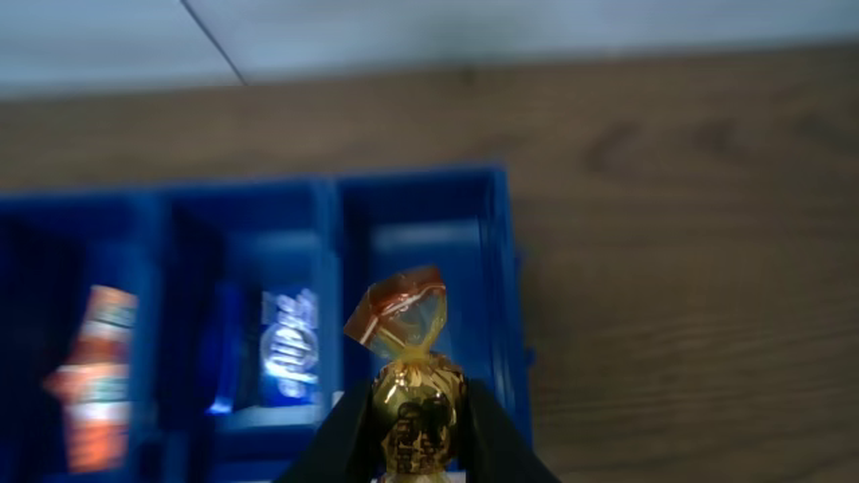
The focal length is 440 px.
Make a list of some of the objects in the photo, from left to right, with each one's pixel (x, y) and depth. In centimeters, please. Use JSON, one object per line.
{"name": "orange candy packet", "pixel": [91, 387], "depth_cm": 25.3}
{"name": "blue compartment tray", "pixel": [247, 293], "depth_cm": 29.4}
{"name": "blue candy packet", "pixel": [289, 346], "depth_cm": 27.8}

